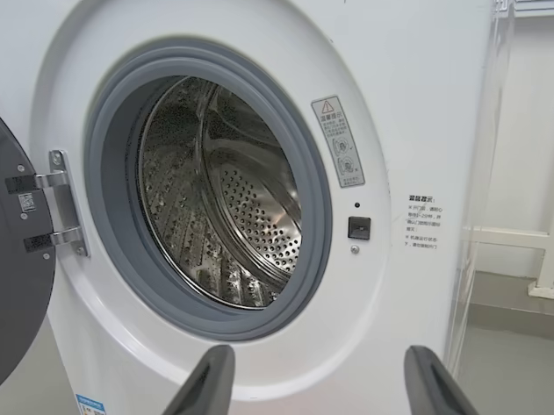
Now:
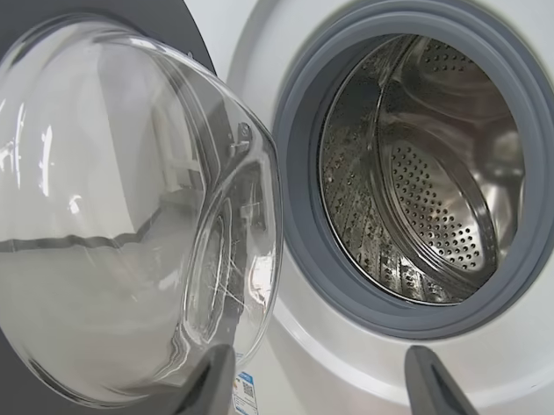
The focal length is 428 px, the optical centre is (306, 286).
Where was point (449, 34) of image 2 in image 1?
[221, 77]
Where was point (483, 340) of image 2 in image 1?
[294, 333]
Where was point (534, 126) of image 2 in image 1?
[296, 152]
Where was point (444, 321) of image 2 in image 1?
[261, 321]
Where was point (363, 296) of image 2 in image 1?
[197, 308]
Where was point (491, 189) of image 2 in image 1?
hidden
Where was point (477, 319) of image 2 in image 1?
[285, 316]
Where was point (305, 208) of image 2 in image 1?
[131, 232]
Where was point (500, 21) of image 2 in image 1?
[259, 68]
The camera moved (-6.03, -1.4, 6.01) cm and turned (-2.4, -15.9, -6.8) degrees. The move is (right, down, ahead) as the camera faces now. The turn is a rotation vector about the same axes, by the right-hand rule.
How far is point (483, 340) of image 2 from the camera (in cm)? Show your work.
Same point in image 1: (294, 333)
Lens distortion: small
Corrected for the turn = (294, 333) rotated by (2.4, 15.9, 6.8) degrees = (410, 321)
Disparity in x = 410 − 483 = -73 px
Pixels from centre = 410 − 306 = 104 px
Depth = (focal length × move right − pixels from centre × move ahead) ÷ disparity = (428 × (-6.03) − 104 × 6.01) ÷ (-73) = (-2580.84 − 625.04) ÷ (-73) = -3205.88 ÷ (-73) = 43.9 cm
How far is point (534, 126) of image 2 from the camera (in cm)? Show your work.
Same point in image 1: (296, 152)
Lens distortion: small
Corrected for the turn = (296, 152) rotated by (2.4, 15.9, 6.8) degrees = (436, 133)
Disparity in x = 436 − 534 = -98 px
Pixels from centre = 436 − 306 = 130 px
Depth = (focal length × move right − pixels from centre × move ahead) ÷ disparity = (428 × (-6.03) − 130 × 6.01) ÷ (-98) = (-2580.84 − 781.3) ÷ (-98) = -3362.14 ÷ (-98) = 34.3 cm
